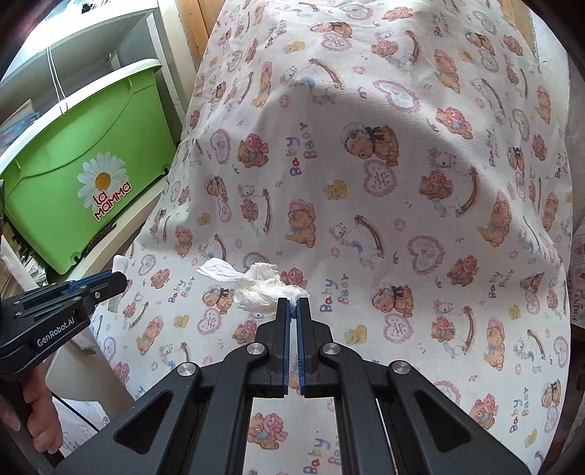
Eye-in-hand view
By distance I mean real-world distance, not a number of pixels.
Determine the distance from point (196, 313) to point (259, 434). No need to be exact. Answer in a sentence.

My estimate is 13 cm.

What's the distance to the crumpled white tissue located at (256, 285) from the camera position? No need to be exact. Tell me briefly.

Close to 14 cm.

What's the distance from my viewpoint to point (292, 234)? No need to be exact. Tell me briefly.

20 cm from the camera.

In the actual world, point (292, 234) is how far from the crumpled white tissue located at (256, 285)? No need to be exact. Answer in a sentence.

My estimate is 7 cm.

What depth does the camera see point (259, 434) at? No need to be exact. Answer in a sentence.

Point (259, 434) sits about 12 cm away.

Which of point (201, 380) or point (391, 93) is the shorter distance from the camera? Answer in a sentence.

Point (201, 380) is closer.

